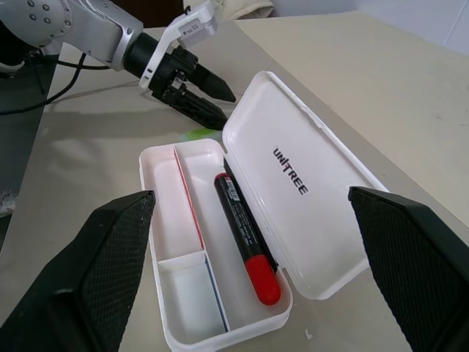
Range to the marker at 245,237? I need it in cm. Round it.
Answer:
22
